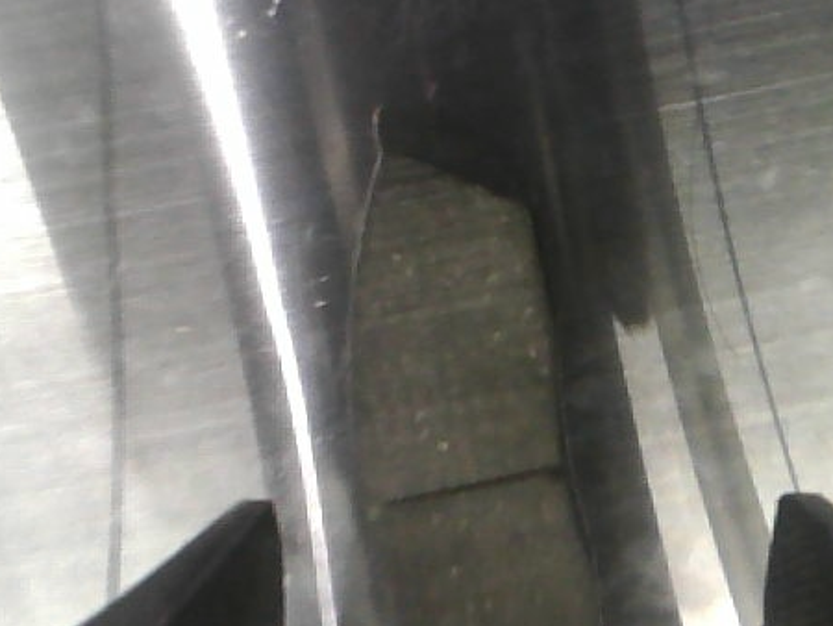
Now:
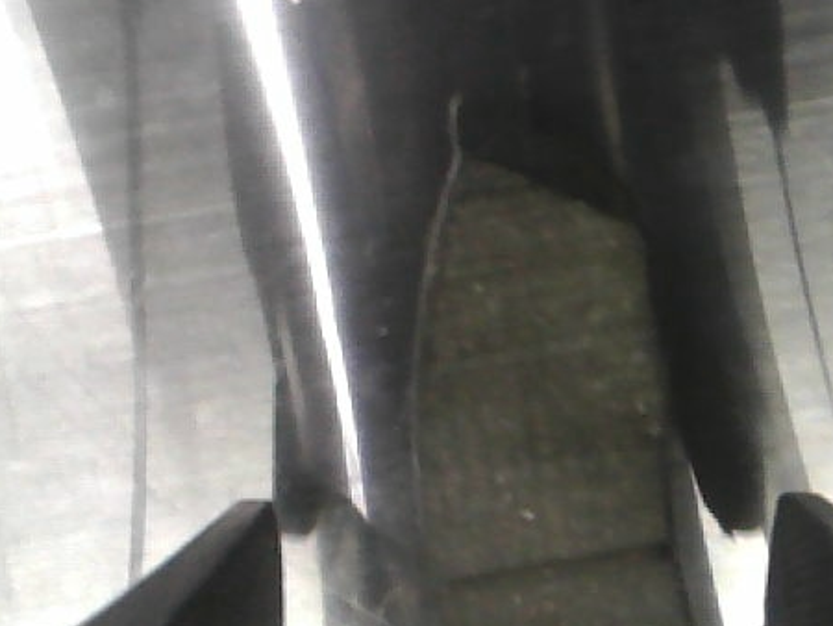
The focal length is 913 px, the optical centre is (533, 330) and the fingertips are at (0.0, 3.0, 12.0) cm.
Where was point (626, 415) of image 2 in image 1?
[521, 359]
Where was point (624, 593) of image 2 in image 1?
[525, 510]
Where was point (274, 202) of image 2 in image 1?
[223, 199]
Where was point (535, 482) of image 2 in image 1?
[448, 418]
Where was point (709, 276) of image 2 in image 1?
[593, 246]
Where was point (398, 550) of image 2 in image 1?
[339, 492]
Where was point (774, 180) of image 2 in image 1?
[648, 168]
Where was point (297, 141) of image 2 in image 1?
[242, 148]
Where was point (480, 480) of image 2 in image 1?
[402, 418]
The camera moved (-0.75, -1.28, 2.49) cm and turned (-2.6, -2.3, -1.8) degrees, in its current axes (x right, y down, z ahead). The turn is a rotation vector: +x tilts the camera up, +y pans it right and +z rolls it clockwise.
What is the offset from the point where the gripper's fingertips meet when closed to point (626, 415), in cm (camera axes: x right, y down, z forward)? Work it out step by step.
In image 1: (521, 359)
Lens distortion: small
Corrected for the turn = (521, 359) rotated by (2.6, 2.3, 1.8) degrees = (557, 318)
Parallax in y = 318 - 415 = -97 px
Pixels from centre = 318 - 330 = -12 px
Depth = (focal length * move down - pixels from centre * move ahead) / parallax = (913 * (-1.28) - (-12) * 2.49) / (-97) = (-1168.64 - (-29.88)) / (-97) = -1138.76 / (-97) = 11.7 cm
Right of the camera = (x - centre x) * depth / focal length = (626 - 533) * 11.7 / 913 = 1.2 cm
Down from the camera = (y - centre y) * depth / focal length = (415 - 330) * 11.7 / 913 = 1.1 cm
Offset = (right, down, depth) - fingertips = (1.2, 1.1, 11.7) - (0.0, 3.0, 12.0) = (1.2, -1.9, -0.3) cm
Between the fingers? no
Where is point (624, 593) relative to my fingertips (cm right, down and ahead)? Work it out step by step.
In image 1: (525, 510)
Lens distortion: small
Corrected for the turn = (525, 510) rotated by (2.6, 2.3, 1.8) degrees = (557, 468)
Parallax in y = 468 - 593 = -125 px
Pixels from centre = 468 - 330 = 138 px
Depth = (focal length * move down - pixels from centre * move ahead) / parallax = (913 * (-1.28) - 138 * 2.49) / (-125) = (-1168.64 - 343.62) / (-125) = -1512.26 / (-125) = 12.1 cm
Right of the camera = (x - centre x) * depth / focal length = (624 - 533) * 12.1 / 913 = 1.2 cm
Down from the camera = (y - centre y) * depth / focal length = (593 - 330) * 12.1 / 913 = 3.5 cm
Offset = (right, down, depth) - fingertips = (1.2, 3.5, 12.1) - (0.0, 3.0, 12.0) = (1.2, 0.5, 0.1) cm
Between the fingers? yes
